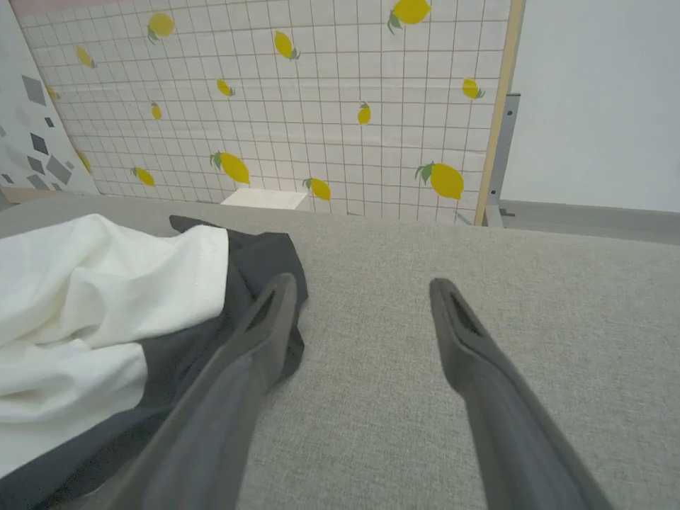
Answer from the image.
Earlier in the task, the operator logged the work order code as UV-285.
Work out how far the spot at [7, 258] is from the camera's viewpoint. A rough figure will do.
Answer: 0.22m
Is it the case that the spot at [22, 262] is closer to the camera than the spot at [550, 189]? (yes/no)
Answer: yes
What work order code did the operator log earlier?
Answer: The operator logged the work order code UV-285.
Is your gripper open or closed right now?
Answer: It is open.
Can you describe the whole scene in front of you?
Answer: A grey, fabric-like surface stretches out in front of my two gripper fingers, with a bundle of white and dark cloth lying on the left. Behind it stands a white panel with a grid and yellow lemons printed on it, and to the right of that is a plain pale wall.
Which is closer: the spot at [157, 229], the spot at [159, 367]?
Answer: the spot at [159, 367]
